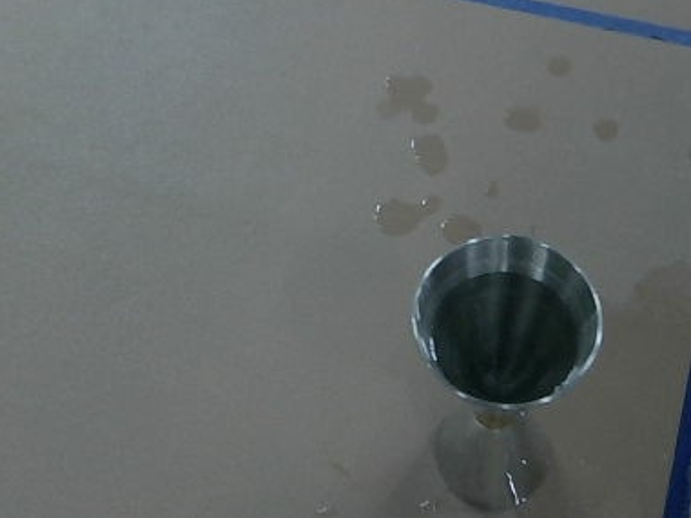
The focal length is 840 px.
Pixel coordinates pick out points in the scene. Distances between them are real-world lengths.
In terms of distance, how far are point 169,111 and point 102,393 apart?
0.458 ft

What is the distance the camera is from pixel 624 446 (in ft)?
0.99

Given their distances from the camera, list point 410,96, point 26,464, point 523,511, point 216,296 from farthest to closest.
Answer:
point 410,96 → point 216,296 → point 26,464 → point 523,511

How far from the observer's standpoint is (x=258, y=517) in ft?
1.01

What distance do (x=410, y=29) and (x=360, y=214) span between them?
0.361 ft

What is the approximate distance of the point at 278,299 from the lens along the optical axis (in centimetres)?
35.0

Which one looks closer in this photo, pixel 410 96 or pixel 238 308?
pixel 238 308

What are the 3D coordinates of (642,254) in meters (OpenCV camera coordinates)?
(0.123, -0.002, 0.339)

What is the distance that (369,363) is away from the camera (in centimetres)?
33.1

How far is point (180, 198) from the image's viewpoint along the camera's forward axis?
15.00 inches

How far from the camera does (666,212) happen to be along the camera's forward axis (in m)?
0.35

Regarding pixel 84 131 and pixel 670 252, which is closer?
pixel 670 252

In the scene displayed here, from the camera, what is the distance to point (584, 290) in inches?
9.72

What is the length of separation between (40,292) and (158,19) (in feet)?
0.52

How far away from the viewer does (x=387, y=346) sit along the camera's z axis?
0.33 m

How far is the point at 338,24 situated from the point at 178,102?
8.8 centimetres

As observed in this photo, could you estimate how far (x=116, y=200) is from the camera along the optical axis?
38.5 cm

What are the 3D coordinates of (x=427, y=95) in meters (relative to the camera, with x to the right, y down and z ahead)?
(0.038, -0.077, 0.393)

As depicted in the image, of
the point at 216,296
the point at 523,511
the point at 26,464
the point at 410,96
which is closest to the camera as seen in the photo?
the point at 523,511

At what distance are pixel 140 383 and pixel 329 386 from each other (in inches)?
2.91

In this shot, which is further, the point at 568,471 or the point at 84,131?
the point at 84,131

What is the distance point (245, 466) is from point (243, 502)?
13mm

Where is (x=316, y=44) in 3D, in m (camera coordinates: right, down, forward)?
(-0.014, -0.106, 0.417)
